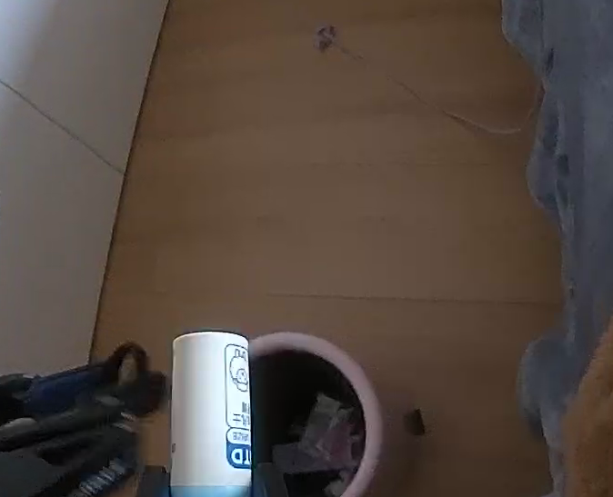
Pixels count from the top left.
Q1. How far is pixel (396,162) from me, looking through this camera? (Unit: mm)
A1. about 746 mm

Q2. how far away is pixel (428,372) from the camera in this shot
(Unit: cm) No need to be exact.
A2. about 64 cm

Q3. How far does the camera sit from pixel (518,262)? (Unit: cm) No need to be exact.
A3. about 65 cm

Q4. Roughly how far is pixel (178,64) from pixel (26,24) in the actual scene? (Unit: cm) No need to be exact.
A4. about 31 cm

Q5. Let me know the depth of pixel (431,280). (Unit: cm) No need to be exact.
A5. about 68 cm

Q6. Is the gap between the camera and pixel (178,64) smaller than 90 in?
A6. yes

